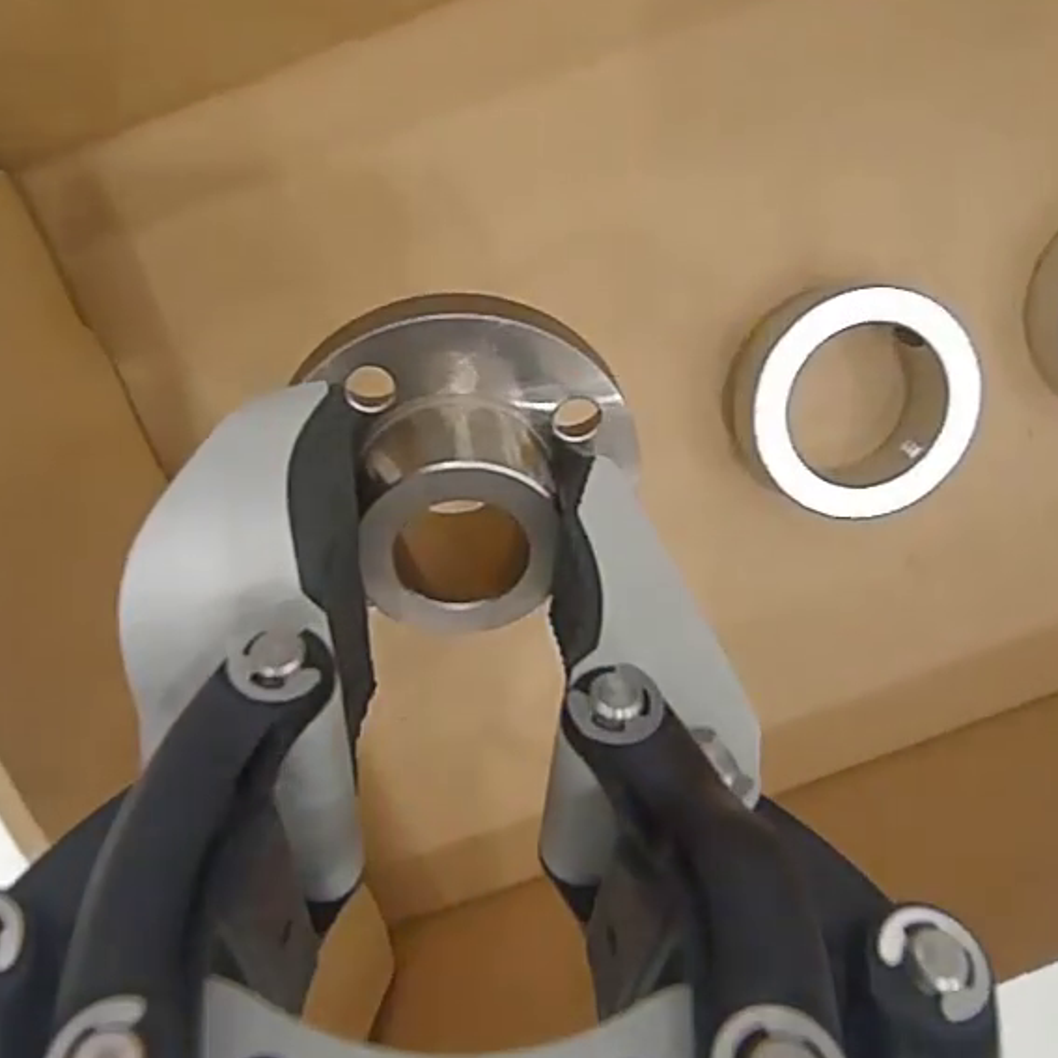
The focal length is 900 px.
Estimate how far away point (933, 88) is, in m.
0.18
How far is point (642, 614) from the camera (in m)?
0.10
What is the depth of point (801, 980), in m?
0.07
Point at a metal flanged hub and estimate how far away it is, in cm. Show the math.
Position in the image: (473, 396)
Endpoints: (431, 295), (532, 608)
Apparent span = √((532 - 431)² + (608 - 295)²) = 329 px
Actual span ≈ 4.7 cm
Distance from the camera = focal length · actual span / apparent span = 900 · 4.7 / 329 = 12.9 cm
